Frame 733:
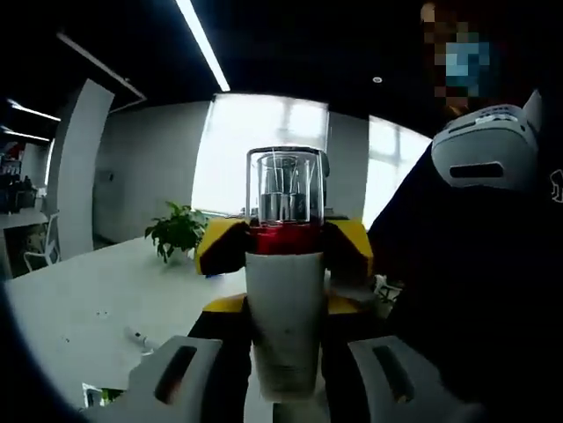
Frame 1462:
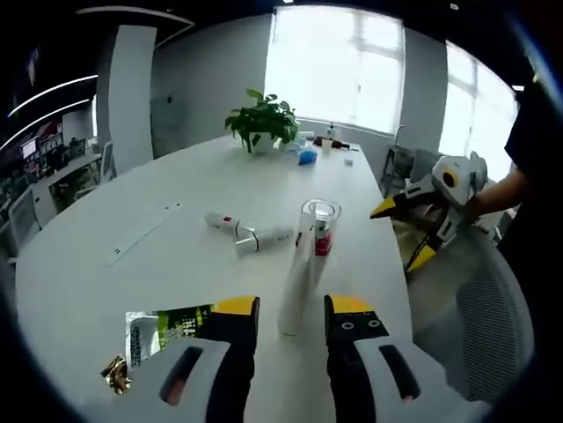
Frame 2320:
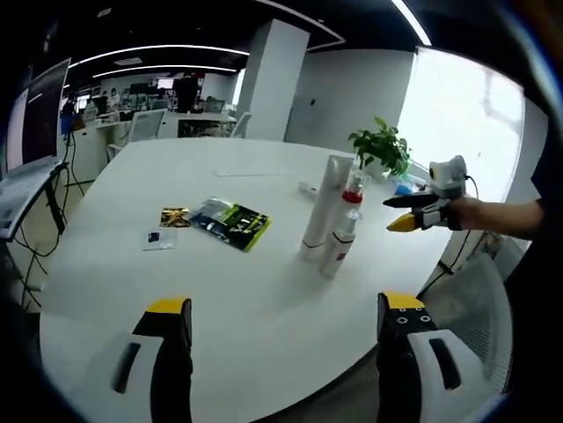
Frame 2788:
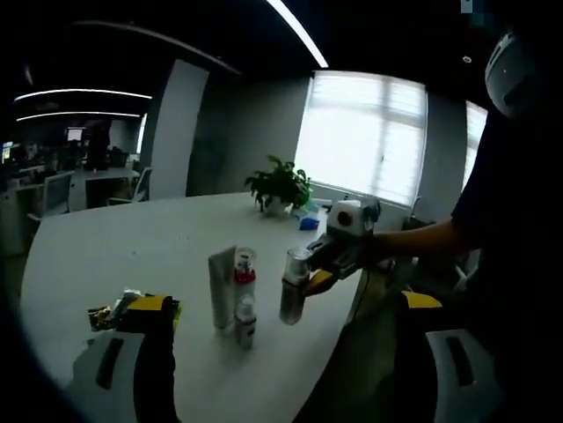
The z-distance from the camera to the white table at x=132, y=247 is 1.5ft.
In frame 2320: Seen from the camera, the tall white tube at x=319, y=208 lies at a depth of 0.9ft.
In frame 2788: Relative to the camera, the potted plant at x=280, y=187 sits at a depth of 3.5ft.
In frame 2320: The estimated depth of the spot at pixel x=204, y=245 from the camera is 1.0ft.
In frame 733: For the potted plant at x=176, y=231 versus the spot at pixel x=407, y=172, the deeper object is the spot at pixel x=407, y=172.
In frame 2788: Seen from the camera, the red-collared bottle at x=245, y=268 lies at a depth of 1.0ft.
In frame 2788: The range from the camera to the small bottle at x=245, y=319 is 0.8ft.
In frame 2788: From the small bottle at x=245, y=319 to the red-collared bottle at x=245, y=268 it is 0.3ft.
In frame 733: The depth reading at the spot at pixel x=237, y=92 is 7.7ft.
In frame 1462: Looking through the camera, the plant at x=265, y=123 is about 2.7ft away.
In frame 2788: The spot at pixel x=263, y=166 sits 9.5ft from the camera.
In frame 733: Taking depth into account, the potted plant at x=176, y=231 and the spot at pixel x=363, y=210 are 7.8ft apart.
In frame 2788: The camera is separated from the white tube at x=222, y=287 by 0.8ft.
